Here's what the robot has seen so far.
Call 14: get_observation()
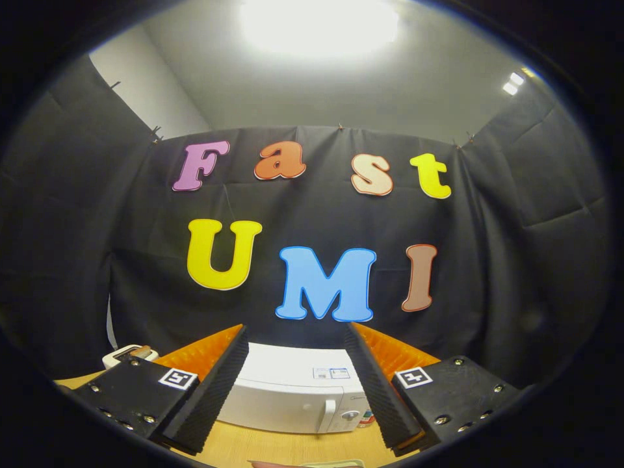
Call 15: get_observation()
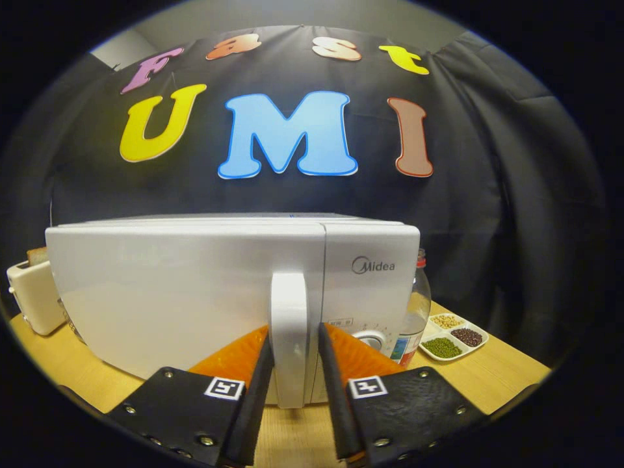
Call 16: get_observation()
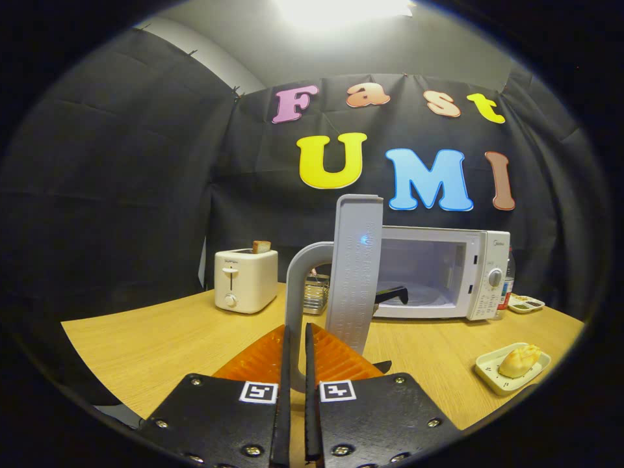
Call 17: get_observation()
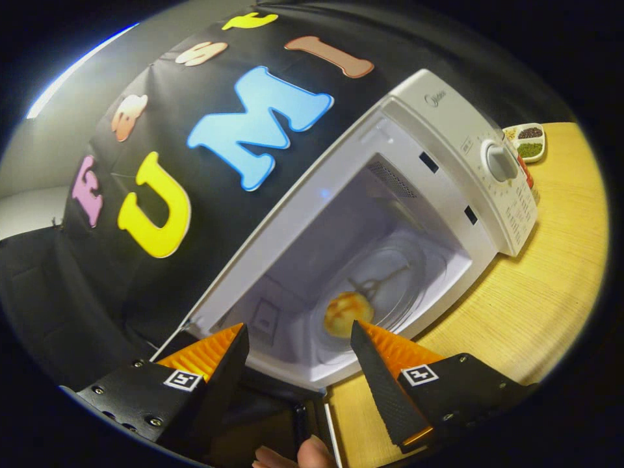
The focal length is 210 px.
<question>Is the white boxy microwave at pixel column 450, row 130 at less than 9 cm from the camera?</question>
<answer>No.</answer>
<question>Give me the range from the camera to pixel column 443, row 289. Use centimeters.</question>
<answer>Approximately 20.1 cm.</answer>
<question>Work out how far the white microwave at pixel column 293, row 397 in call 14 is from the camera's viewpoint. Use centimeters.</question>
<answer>Approximately 30.9 cm.</answer>
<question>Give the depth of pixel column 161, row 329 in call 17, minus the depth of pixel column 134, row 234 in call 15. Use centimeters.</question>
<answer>48.4 cm.</answer>
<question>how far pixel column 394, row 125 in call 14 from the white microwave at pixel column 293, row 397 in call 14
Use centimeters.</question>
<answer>Approximately 253.5 cm.</answer>
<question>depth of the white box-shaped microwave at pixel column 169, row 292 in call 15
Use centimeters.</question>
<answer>Approximately 12.5 cm.</answer>
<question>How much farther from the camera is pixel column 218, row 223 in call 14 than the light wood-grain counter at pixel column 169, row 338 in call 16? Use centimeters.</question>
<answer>48.9 cm.</answer>
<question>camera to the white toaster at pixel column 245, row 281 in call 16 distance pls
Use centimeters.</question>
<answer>Approximately 48.0 cm.</answer>
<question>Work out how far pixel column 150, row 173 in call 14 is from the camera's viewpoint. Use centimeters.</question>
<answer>Approximately 87.0 cm.</answer>
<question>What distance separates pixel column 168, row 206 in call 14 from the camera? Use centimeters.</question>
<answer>Approximately 81.9 cm.</answer>
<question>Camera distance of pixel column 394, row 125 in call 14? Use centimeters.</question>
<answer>Approximately 190.1 cm.</answer>
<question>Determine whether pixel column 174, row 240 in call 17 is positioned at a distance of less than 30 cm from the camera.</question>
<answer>No.</answer>
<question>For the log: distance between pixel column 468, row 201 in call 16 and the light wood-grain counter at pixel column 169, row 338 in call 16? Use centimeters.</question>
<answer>Approximately 104.4 cm.</answer>
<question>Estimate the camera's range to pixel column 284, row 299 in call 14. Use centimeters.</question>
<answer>Approximately 69.7 cm.</answer>
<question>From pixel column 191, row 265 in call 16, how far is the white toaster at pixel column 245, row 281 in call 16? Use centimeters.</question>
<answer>Approximately 60.6 cm.</answer>
